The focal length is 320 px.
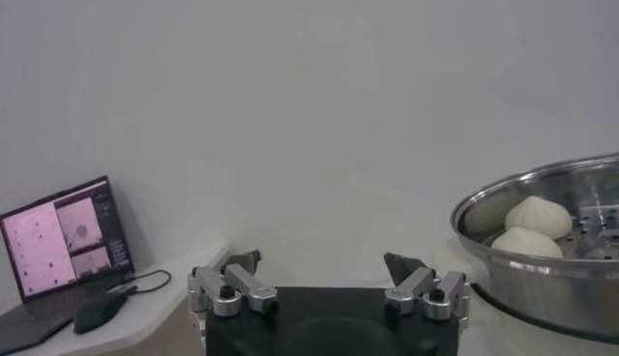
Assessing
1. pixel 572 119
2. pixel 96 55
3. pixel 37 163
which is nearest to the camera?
pixel 572 119

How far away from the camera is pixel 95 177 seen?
83.1 centimetres

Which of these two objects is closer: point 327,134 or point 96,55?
point 327,134

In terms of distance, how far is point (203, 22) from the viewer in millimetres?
722

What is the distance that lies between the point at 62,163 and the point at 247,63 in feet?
1.897

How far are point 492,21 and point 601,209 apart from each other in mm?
399

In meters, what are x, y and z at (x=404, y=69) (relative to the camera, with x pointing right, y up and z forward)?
(0.196, 0.230, 0.664)

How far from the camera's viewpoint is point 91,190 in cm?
79.3

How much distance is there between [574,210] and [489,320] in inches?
8.79

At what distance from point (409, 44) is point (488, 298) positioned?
51.3 cm

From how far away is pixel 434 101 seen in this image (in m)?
0.665

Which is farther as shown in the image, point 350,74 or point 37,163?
point 37,163

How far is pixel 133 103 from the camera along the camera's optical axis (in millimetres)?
780

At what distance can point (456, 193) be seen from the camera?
2.264 feet

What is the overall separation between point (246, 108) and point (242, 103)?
0.052ft

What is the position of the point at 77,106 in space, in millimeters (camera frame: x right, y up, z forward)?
(-598, 185, 807)

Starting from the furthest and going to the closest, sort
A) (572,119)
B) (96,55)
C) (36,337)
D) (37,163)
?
(37,163), (96,55), (572,119), (36,337)

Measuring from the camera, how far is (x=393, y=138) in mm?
693

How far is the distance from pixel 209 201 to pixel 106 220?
26.4cm

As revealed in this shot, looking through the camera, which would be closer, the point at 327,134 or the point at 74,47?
the point at 327,134

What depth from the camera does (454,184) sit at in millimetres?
687

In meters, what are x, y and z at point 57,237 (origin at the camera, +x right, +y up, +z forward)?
(-0.666, -0.153, 0.827)

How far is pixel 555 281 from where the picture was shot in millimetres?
265
